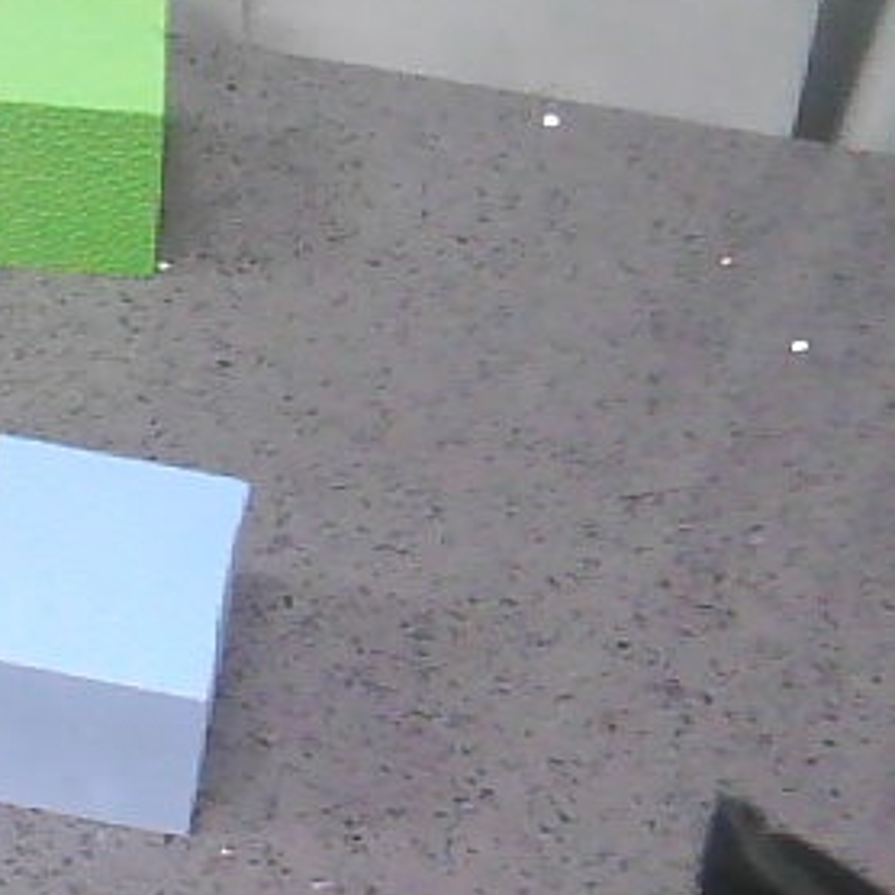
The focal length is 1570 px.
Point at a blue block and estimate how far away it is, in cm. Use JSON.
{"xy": [75, 632], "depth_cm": 32.6}
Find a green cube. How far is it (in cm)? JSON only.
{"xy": [56, 91], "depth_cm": 43.9}
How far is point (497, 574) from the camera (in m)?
0.43
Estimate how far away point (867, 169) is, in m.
0.55
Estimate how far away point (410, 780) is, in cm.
38.3
